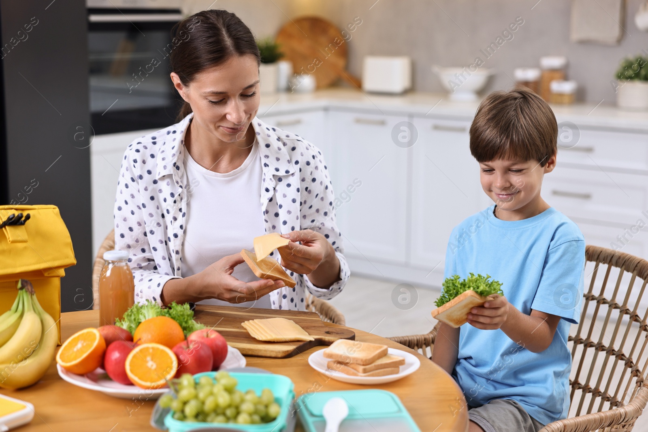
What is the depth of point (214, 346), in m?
2.57
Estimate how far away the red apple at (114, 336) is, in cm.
257.5
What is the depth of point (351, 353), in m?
2.64
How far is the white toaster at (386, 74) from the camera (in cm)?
628.9
